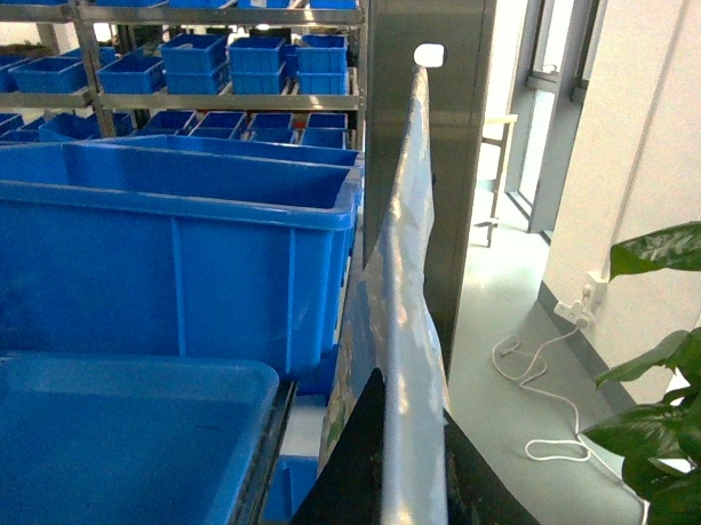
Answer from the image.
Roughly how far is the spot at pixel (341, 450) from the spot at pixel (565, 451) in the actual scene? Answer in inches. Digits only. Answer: 60.2
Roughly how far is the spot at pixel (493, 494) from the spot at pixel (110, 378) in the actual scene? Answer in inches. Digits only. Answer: 16.5
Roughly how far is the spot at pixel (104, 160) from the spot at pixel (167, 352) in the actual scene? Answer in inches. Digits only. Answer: 17.2
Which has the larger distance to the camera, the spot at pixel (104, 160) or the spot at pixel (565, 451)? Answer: spot at pixel (565, 451)
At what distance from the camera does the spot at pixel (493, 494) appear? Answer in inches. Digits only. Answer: 2.5
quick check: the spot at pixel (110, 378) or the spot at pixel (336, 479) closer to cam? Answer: spot at pixel (336, 479)
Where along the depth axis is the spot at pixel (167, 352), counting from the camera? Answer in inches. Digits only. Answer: 16.5
